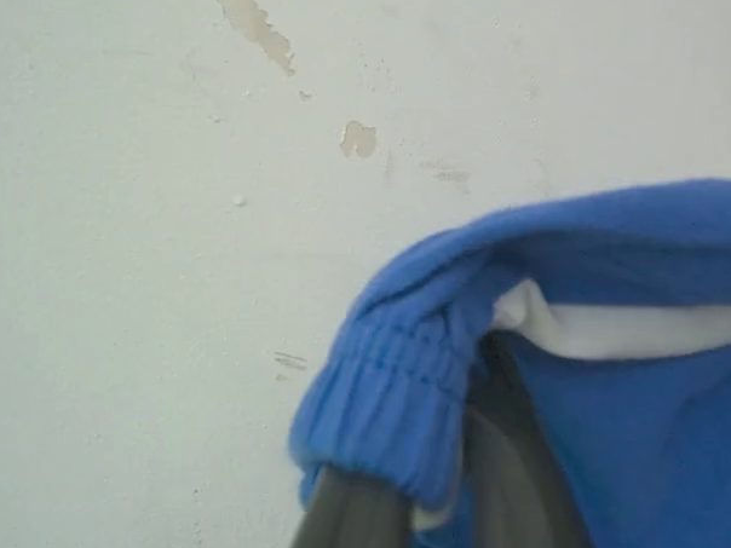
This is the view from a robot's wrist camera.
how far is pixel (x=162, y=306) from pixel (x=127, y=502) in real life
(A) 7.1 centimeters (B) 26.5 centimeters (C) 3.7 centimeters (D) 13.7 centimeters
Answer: (A)
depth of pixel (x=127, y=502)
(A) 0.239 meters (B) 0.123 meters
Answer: (A)
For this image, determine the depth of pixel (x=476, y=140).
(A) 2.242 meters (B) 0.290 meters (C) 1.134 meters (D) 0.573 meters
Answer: (B)
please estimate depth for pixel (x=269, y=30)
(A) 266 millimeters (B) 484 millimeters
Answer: (A)
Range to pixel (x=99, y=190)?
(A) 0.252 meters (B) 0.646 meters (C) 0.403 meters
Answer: (A)
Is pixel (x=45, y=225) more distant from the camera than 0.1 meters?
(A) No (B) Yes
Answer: (B)
